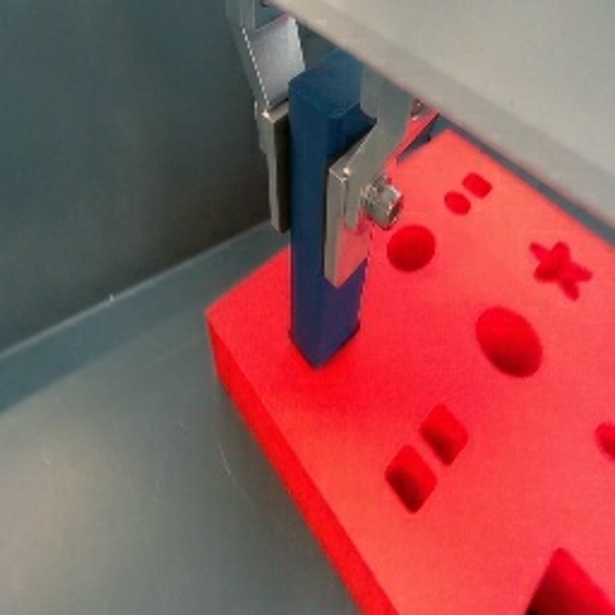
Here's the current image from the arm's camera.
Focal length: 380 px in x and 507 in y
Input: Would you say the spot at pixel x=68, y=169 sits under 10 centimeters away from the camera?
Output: Nope
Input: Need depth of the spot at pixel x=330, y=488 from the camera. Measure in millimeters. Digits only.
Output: 161
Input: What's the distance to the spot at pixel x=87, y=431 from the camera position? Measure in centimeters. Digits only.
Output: 21.6
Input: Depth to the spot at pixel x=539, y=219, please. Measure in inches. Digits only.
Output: 10.0
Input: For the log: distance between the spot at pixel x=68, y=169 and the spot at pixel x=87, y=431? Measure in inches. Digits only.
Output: 4.6
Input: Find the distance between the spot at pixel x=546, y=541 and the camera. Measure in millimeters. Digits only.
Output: 155
